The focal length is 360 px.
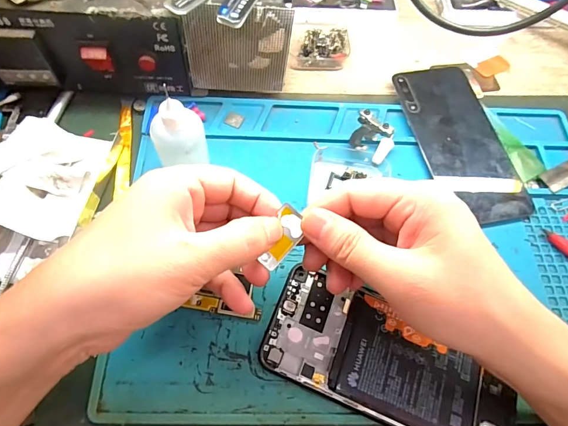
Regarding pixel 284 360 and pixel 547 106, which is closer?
pixel 284 360

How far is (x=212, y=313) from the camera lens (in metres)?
0.244

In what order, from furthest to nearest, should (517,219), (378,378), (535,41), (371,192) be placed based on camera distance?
(535,41) → (517,219) → (378,378) → (371,192)

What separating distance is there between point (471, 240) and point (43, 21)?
298 mm

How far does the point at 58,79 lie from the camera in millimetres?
280

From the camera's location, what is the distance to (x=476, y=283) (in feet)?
0.539

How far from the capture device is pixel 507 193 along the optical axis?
11.78 inches

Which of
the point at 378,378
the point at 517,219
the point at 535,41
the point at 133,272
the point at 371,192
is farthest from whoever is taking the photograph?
the point at 535,41

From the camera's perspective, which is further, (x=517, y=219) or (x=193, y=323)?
(x=517, y=219)

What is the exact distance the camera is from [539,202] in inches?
11.92

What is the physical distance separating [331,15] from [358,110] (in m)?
0.124

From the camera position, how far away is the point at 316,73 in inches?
13.66

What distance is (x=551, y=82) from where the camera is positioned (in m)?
0.361

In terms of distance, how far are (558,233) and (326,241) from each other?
0.718 ft

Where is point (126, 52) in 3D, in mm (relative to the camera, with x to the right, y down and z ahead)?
(-119, -121, 265)

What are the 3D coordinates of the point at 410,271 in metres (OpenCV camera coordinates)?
(0.057, 0.026, 0.165)

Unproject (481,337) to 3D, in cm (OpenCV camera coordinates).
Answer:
(8.9, 5.6, 16.6)

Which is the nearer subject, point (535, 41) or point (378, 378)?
point (378, 378)

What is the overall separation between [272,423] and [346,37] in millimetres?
335

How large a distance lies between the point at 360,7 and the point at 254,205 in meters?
0.297

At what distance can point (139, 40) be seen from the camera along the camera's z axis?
0.254m

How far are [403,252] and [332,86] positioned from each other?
0.221 m

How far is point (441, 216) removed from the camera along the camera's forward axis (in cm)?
17.3
